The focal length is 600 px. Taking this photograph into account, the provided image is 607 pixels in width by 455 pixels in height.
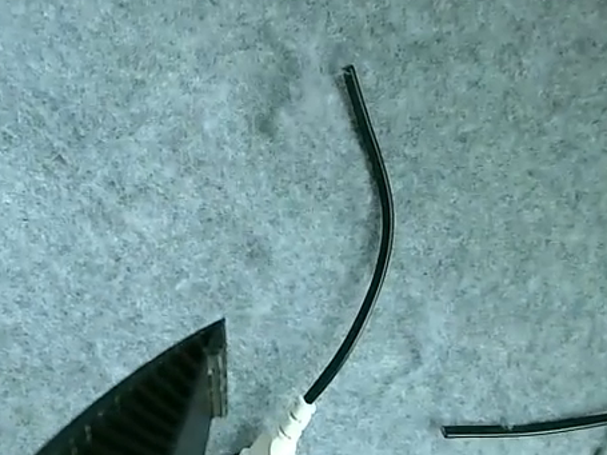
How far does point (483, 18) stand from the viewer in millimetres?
209

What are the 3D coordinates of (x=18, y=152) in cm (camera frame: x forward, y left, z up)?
(18.7, 9.0, 2.4)

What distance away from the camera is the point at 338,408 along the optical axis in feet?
0.783

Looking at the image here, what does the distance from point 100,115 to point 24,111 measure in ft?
0.075

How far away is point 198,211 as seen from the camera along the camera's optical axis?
0.204 meters

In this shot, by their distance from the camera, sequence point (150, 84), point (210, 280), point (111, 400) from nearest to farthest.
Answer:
point (111, 400) < point (150, 84) < point (210, 280)

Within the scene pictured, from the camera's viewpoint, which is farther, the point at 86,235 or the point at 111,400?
the point at 86,235

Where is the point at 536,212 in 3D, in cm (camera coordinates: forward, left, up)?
(23.4, -8.7, 0.5)

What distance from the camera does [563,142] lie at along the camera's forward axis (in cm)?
22.8

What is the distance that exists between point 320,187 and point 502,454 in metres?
0.147

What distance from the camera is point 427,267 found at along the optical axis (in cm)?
23.1

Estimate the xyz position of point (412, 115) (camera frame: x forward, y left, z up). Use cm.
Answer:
(21.3, -3.7, 3.8)

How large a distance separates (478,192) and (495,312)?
1.99 inches

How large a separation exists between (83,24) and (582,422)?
25.2 cm

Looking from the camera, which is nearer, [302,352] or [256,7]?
[256,7]

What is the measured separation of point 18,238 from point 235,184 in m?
0.074

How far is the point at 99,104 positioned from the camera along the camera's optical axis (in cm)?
18.9

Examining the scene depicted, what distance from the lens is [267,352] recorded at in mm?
225

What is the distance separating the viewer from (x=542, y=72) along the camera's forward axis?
0.718 ft

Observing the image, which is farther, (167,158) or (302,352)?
(302,352)

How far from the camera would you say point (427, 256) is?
22.9 cm

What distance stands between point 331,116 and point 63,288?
10.9cm

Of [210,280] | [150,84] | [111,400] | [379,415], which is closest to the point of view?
[111,400]
